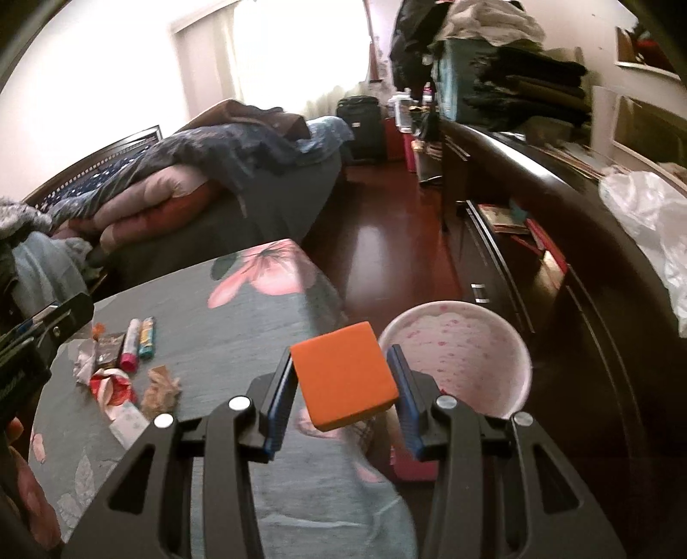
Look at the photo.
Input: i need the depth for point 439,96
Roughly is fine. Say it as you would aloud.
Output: Eighty-nine centimetres.
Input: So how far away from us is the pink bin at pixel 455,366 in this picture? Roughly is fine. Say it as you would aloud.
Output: Forty-six centimetres.
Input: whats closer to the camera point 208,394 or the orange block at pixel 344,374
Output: The orange block at pixel 344,374.
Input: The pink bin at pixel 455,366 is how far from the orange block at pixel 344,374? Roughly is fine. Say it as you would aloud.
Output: Forty-four centimetres.
